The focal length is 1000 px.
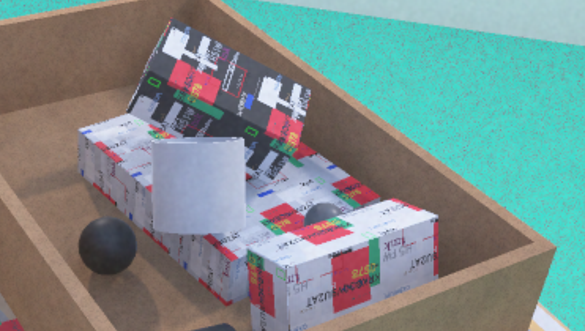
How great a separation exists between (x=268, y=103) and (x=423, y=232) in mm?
207

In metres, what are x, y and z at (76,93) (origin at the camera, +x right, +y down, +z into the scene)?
(-0.269, -0.090, 1.228)

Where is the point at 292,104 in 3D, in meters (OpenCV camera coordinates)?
(-0.001, -0.061, 1.018)

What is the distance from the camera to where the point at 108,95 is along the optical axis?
1.245 m

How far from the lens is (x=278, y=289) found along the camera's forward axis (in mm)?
844

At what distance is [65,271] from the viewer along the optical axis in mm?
774

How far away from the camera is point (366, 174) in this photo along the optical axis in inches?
41.68

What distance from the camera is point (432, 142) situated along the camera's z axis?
9.659ft

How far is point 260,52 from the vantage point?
116.8 centimetres

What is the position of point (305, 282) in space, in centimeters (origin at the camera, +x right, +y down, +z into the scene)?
(1.0, 9.9, 84.2)

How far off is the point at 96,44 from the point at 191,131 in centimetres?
28.4

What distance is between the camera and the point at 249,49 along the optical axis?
1.186 meters

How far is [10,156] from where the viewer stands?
1104 mm

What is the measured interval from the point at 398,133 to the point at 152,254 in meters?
0.275

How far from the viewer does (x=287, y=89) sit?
1.030 metres

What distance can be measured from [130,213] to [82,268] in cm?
9.5

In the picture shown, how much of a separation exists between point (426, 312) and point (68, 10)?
0.595 metres
